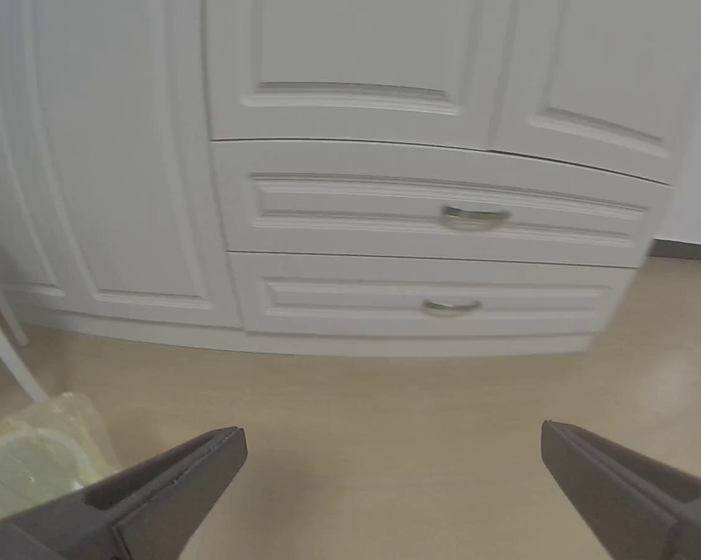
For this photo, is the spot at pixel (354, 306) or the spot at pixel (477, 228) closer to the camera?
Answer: Closer: the spot at pixel (477, 228)
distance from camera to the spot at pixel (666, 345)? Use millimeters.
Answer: Estimated at 656 mm.
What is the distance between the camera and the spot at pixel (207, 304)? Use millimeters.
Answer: The camera is 605 mm from the spot at pixel (207, 304).
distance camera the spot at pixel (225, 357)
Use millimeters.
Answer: It's roughly 678 mm from the lens.
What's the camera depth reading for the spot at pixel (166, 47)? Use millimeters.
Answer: Roughly 343 mm.
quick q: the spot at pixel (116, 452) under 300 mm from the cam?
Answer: no
